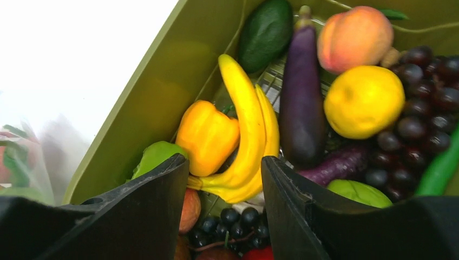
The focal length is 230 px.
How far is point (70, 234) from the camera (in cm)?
4.3
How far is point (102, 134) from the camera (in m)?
0.191
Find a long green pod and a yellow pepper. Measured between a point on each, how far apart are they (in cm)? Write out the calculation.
Long green pod: at (439, 173), depth ≈ 19.8 cm
Yellow pepper: at (208, 135), depth ≈ 25.8 cm
Difference in the image plane ≈ 20.6 cm
Depth difference = 25.8 - 19.8 = 6.0 cm
Straight-line distance = √(difference in the image plane² + depth difference²) = √(20.6² + 6.0²) = 21.5 cm
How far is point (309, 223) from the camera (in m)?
0.065
